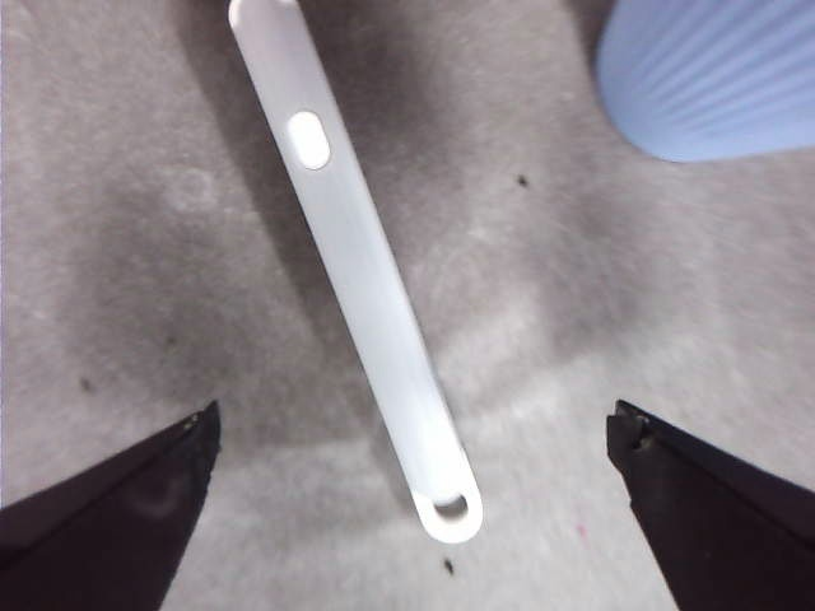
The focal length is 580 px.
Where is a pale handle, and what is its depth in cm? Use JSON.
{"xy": [357, 253], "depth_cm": 16.3}
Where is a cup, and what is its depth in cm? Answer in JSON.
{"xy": [715, 77], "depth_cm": 11.7}
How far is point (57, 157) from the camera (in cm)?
17.5
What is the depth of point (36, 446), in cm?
17.6
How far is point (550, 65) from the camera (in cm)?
17.9
